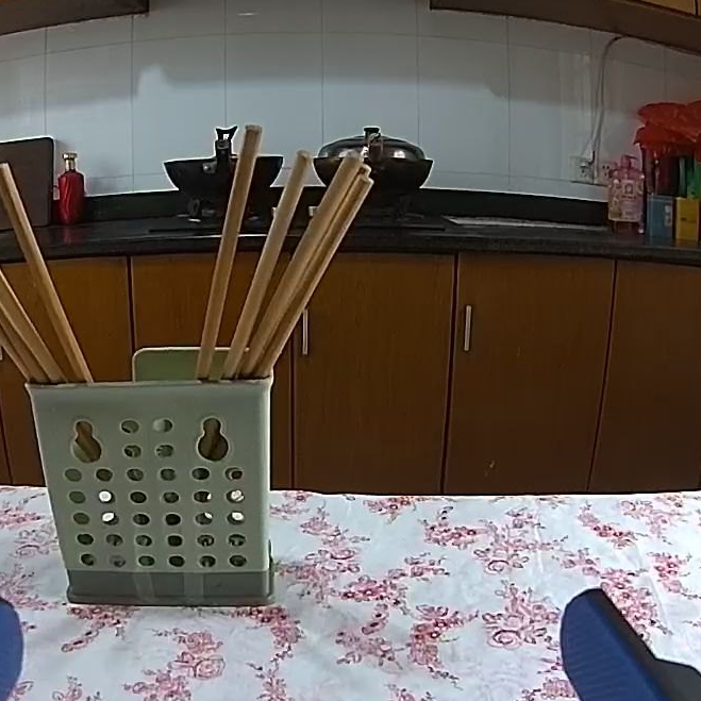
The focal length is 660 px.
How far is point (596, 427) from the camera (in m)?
1.573
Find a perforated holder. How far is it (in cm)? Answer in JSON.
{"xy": [156, 467], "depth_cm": 34.9}
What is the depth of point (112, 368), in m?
1.539
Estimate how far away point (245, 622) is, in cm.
36.8
